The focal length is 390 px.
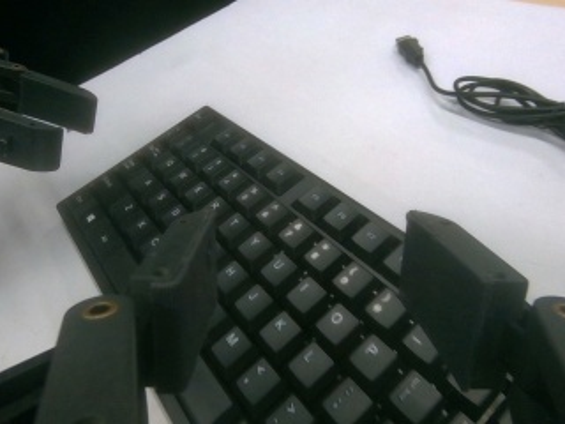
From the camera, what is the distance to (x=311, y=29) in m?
0.380

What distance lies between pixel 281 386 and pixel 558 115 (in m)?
0.210

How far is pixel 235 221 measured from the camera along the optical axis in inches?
7.96

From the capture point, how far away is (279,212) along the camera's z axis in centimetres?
20.0

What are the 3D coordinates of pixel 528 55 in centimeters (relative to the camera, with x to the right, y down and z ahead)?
(18.2, -11.5, 28.5)

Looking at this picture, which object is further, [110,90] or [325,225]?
[110,90]

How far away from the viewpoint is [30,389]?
0.060 m

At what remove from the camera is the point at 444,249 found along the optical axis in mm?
83

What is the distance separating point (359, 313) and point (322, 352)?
23mm

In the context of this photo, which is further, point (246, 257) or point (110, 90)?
point (110, 90)

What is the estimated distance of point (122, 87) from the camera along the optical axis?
37.6cm

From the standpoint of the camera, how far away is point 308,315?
6.34 inches

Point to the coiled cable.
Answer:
(553,106)

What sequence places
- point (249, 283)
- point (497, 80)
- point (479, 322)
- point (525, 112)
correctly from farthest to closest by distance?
1. point (497, 80)
2. point (525, 112)
3. point (249, 283)
4. point (479, 322)

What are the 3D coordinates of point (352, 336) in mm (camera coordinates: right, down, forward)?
(27, 49, 151)

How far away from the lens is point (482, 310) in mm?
71

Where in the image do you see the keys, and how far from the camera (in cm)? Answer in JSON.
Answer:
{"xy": [311, 239], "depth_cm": 18.7}

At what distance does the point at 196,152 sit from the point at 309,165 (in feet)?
0.242

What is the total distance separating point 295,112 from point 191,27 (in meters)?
0.235
